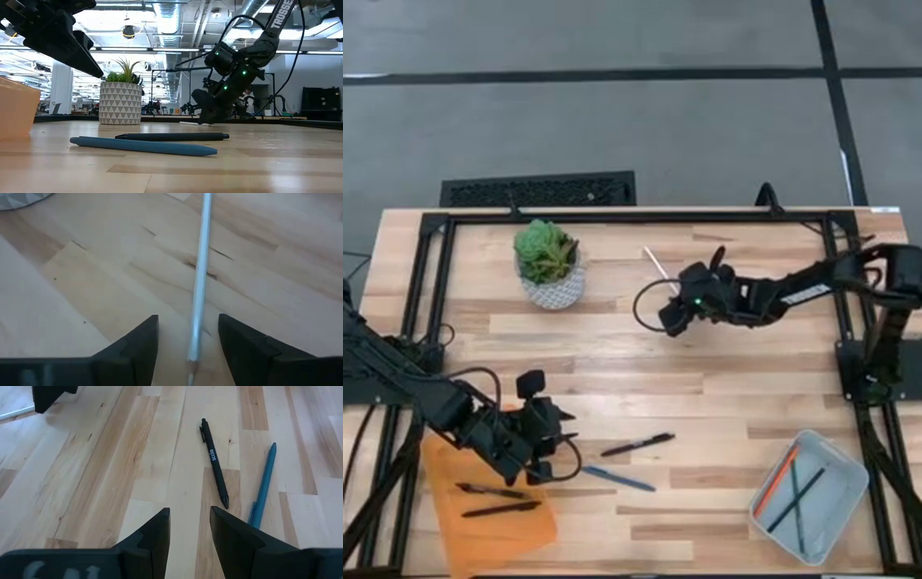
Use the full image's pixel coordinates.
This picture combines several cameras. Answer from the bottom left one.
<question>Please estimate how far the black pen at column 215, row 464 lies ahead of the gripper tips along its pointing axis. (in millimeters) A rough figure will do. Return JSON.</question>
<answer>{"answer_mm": 124}</answer>
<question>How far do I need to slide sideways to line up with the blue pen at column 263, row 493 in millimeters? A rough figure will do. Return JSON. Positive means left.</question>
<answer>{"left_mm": -95}</answer>
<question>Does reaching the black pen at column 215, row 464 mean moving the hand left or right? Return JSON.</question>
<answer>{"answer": "right"}</answer>
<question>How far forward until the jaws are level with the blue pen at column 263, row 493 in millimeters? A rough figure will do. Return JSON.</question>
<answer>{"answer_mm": 90}</answer>
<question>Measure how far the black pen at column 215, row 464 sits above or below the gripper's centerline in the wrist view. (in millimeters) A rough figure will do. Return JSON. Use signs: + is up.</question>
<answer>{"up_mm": 3}</answer>
